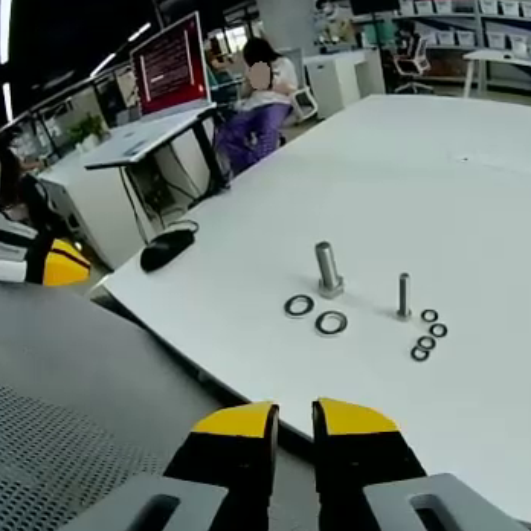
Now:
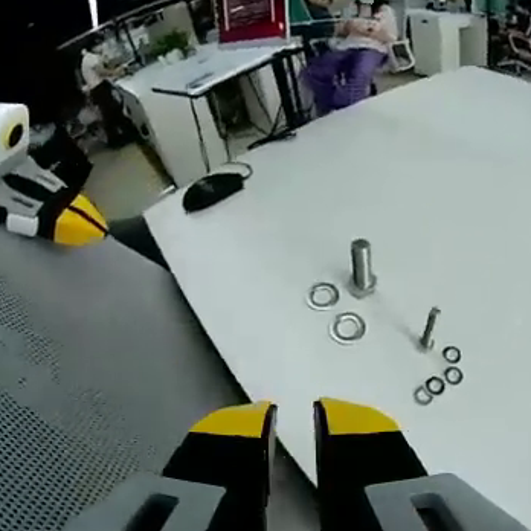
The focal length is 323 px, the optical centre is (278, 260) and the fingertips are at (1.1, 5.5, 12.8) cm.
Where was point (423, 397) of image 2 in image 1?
[419, 354]
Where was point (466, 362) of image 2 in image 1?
[444, 318]
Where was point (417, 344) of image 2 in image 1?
[396, 316]
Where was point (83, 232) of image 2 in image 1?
[71, 272]
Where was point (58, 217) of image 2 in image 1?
[45, 259]
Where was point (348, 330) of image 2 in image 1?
[331, 325]
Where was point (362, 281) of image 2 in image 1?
[330, 282]
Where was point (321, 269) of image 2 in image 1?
[289, 282]
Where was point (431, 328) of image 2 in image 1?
[404, 294]
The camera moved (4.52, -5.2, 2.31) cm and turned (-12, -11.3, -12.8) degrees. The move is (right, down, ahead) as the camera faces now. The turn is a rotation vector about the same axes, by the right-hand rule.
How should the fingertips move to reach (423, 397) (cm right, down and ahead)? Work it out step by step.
Match in image 1: (419, 354)
Lens distortion: too large to triangulate
Estimated depth ~ 24.7 cm
Right of the camera ~ 12.8 cm
Down from the camera ~ 12.1 cm
Offset = (right, down, depth) - fingertips = (12.8, 12.1, 24.7) - (1.1, 5.5, 12.8) = (11.7, 6.6, 11.9) cm
Between the fingers? no
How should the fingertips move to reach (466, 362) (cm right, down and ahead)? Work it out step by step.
Match in image 1: (444, 318)
Lens distortion: too large to triangulate
Estimated depth ~ 25.6 cm
Right of the camera ~ 17.6 cm
Down from the camera ~ 9.6 cm
Offset = (right, down, depth) - fingertips = (17.6, 9.6, 25.6) - (1.1, 5.5, 12.8) = (16.5, 4.1, 12.8) cm
Between the fingers? no
